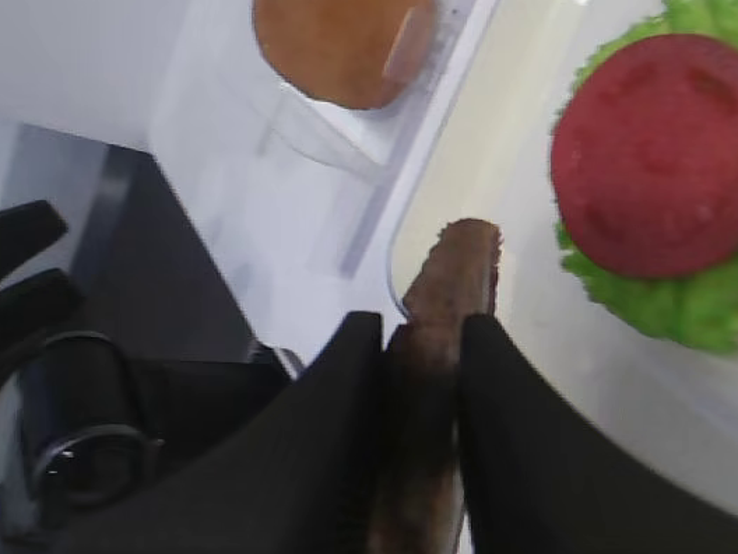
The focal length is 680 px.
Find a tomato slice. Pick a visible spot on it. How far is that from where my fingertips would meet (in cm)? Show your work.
Where the fingertips would meet: at (427, 348), depth ≈ 12.2 cm
Tomato slice: at (670, 146), depth ≈ 22.1 cm
Ahead = object depth - fingertip depth = 22.1 - 12.2 = 9.9 cm
Right of the fingertips ≈ 7.8 cm
Down from the fingertips ≈ -4.5 cm
Straight-line distance = sqrt(ahead^2 + right^2 + down^2) = sqrt(9.9^2 + 7.8^2 + (-4.5)^2) = 13.4 cm
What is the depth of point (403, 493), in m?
0.098
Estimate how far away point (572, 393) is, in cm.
26.6
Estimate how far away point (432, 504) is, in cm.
9.8
